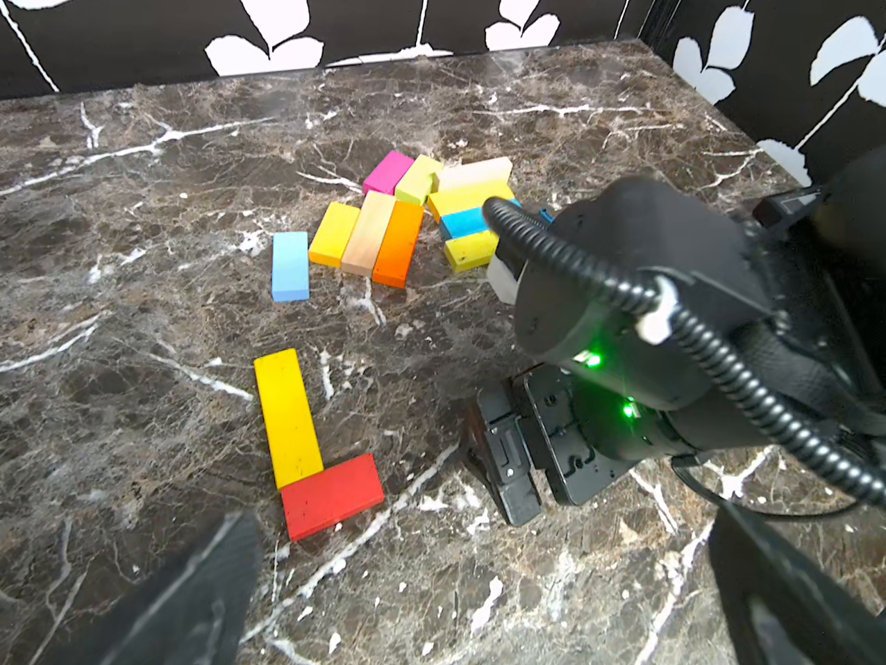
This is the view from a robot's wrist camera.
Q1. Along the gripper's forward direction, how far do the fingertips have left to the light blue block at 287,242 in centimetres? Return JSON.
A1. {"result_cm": 31.5}

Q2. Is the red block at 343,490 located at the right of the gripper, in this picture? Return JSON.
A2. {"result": false}

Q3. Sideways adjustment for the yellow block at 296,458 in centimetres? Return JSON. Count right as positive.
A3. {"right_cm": -11.9}

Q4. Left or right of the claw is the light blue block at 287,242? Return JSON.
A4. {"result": "left"}

